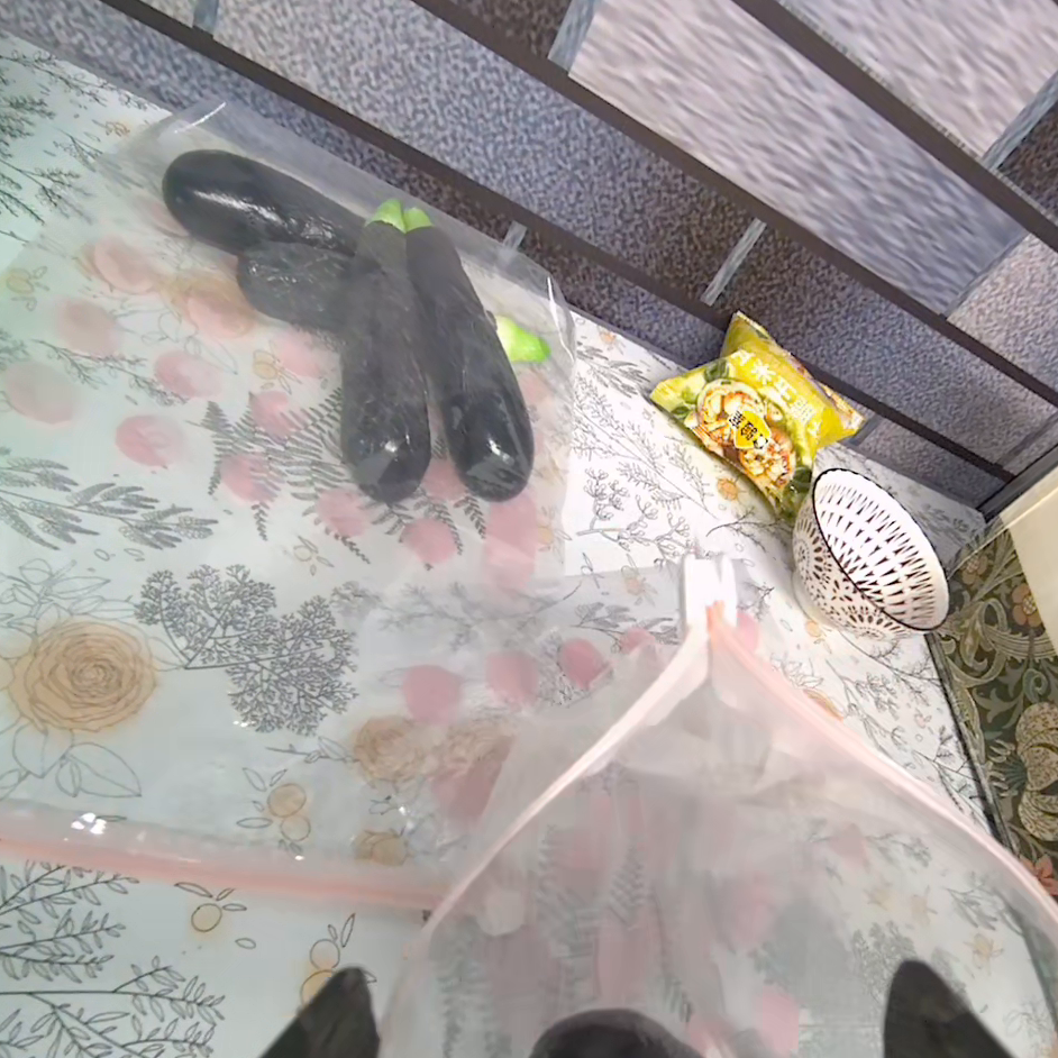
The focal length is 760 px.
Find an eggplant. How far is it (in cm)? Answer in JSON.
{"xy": [471, 379], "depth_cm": 37.6}
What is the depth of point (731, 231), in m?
0.55
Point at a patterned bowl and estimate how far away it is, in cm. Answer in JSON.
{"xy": [883, 541], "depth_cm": 51.8}
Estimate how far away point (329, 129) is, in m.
0.48
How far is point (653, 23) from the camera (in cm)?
44.7
